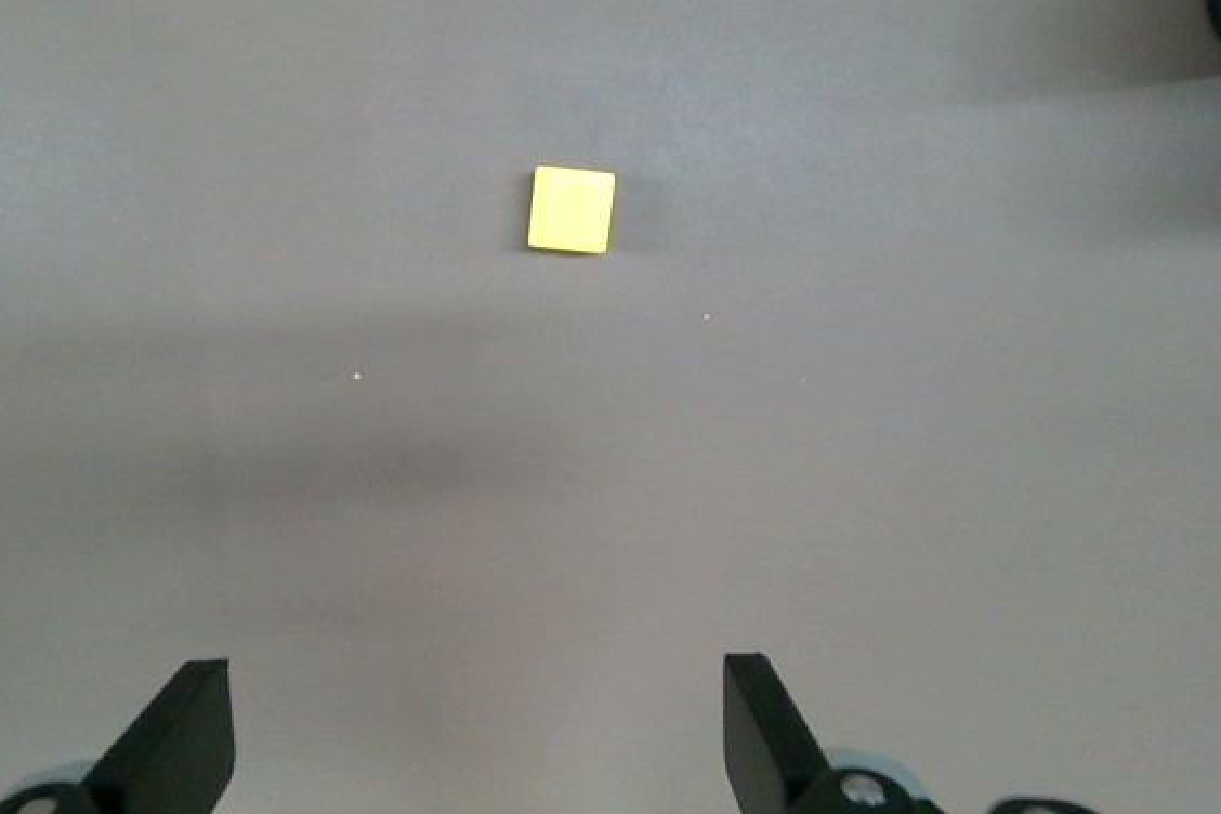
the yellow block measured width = 5.0 centimetres
